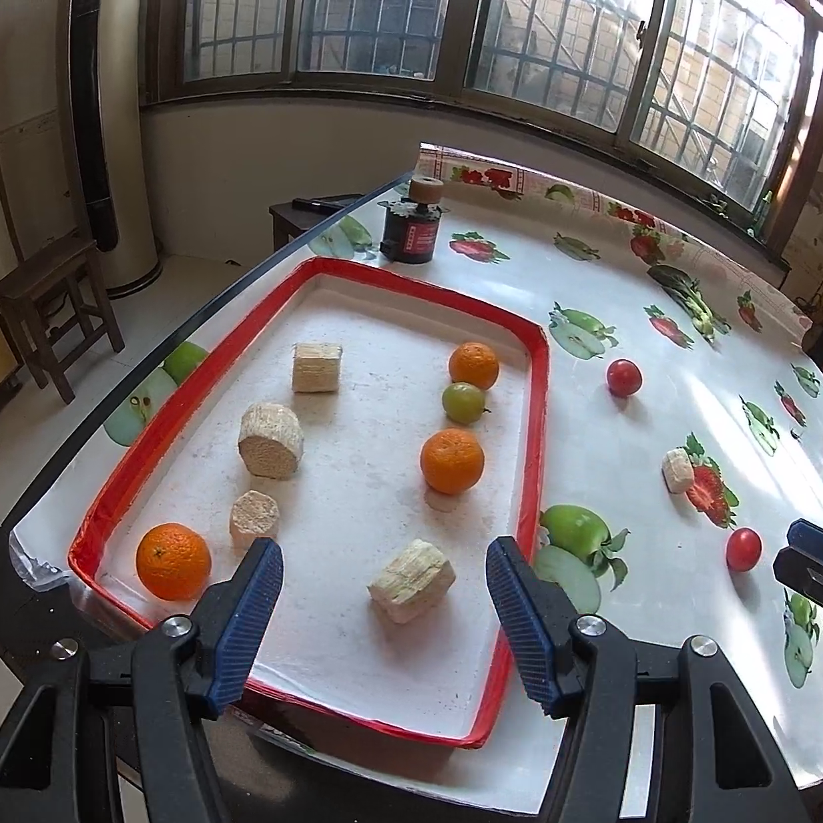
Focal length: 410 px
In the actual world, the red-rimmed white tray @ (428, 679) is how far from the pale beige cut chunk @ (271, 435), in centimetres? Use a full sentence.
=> The red-rimmed white tray @ (428, 679) and the pale beige cut chunk @ (271, 435) sit about 14.1 centimetres from each other.
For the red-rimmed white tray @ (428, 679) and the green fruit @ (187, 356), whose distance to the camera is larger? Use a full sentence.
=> Of the red-rimmed white tray @ (428, 679) and the green fruit @ (187, 356), the one with the larger depth is the green fruit.
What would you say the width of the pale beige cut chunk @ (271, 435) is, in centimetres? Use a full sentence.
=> The pale beige cut chunk @ (271, 435) is approximately 3.4 centimetres in width.
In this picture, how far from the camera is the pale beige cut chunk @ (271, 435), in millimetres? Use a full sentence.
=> Seen from the camera, the pale beige cut chunk @ (271, 435) lies at a depth of 203 millimetres.
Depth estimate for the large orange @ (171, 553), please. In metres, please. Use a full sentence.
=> From where the picture was taken, the large orange @ (171, 553) is about 0.157 metres away.
